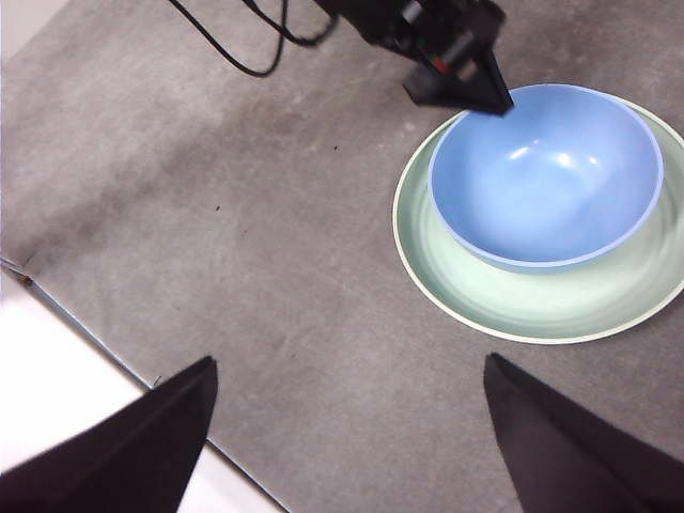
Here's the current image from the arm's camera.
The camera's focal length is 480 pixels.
Measured sideways from the fingers, the position of the plate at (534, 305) is 5 in to the right.
Taken left-right from the claw, the bowl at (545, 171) is located 6 in to the right.
Seen from the camera, the bowl lies at a depth of 14 in.
